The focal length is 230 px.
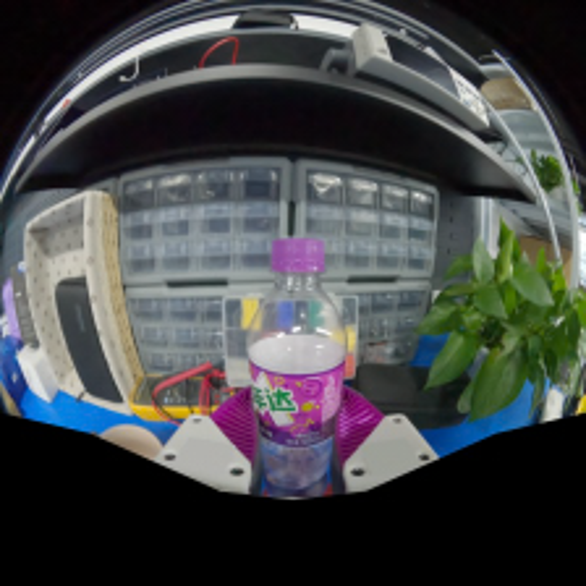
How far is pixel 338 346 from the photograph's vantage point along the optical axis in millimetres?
103

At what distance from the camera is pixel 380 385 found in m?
0.29

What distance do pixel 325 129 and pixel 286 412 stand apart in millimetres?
369

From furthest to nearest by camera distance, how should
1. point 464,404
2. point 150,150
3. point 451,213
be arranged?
point 451,213 → point 150,150 → point 464,404

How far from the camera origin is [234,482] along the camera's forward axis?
0.05 m

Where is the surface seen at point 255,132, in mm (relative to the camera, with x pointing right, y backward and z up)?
(-65, -310, 267)

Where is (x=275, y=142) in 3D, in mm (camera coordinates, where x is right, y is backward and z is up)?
(-35, -377, 292)

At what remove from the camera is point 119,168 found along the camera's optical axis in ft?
1.16

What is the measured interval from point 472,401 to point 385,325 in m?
0.23

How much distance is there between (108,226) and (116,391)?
0.838 feet

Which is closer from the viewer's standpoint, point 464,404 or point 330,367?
point 330,367

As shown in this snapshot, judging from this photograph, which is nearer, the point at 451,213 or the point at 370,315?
the point at 370,315

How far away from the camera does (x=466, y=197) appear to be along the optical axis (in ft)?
1.72

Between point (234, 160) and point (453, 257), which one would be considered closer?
point (234, 160)

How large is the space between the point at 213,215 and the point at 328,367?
277 millimetres

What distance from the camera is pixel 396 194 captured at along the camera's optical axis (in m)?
0.33

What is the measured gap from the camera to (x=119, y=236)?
26.9cm

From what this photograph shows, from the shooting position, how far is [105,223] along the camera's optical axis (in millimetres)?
223

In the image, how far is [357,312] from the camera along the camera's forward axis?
12.91 inches

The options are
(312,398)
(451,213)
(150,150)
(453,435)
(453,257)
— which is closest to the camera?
(312,398)

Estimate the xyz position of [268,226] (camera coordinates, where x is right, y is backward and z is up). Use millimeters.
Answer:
(-36, -316, 94)

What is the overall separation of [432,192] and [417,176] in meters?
0.18

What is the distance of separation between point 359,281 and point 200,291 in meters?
0.25
